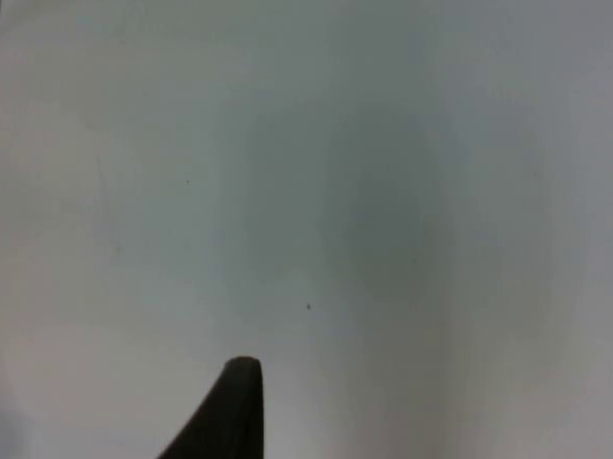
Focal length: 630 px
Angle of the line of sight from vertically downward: 14 degrees
